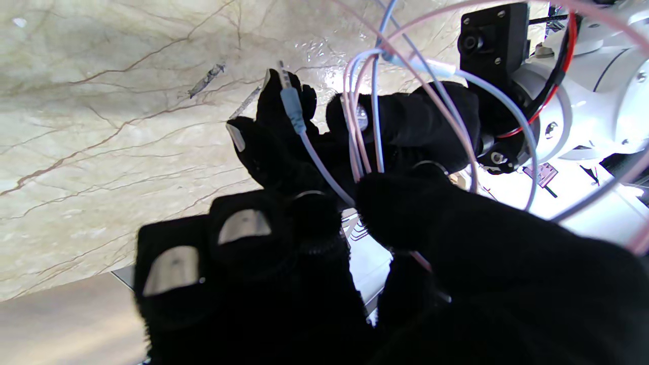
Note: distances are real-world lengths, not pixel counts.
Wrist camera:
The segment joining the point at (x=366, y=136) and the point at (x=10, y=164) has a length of 26.0 centimetres.
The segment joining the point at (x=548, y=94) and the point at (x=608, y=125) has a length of 6.2 centimetres.
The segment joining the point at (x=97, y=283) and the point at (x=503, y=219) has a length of 52.1 centimetres.
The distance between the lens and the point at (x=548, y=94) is 17.3 centimetres.
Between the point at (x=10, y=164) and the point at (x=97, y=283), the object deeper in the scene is the point at (x=97, y=283).
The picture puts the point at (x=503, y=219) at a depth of 6.1 centimetres.
